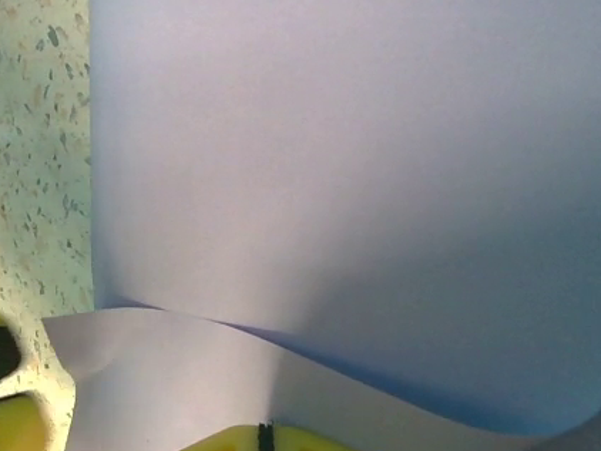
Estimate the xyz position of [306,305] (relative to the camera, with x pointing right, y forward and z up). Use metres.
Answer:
(0.001, 0.086, -0.012)

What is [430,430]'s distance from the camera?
75 mm

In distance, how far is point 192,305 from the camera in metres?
0.102

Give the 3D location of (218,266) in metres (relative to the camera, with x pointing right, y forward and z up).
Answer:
(-0.014, 0.096, -0.007)

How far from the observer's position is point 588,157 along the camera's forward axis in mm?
61

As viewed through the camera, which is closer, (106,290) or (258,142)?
(258,142)

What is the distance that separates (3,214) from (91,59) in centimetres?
5.9

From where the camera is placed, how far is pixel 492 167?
67mm

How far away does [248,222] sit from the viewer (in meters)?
0.091

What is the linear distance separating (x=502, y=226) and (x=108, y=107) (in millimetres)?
79

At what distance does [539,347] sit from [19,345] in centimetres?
9.7

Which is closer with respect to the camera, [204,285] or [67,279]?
[204,285]

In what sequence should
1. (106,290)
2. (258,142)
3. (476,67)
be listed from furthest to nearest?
1. (106,290)
2. (258,142)
3. (476,67)

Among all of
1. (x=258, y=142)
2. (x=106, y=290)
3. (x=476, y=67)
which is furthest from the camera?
(x=106, y=290)

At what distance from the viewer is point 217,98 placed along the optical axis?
0.092 meters

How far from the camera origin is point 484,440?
71 millimetres

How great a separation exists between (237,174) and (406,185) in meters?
0.030

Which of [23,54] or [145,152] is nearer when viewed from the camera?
[145,152]

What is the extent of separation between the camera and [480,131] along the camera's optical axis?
6.7cm

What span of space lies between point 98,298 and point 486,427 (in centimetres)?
8.5

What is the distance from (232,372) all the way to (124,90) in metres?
0.057

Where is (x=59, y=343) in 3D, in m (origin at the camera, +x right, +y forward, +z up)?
(-0.057, 0.126, -0.028)

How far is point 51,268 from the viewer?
13.2 cm
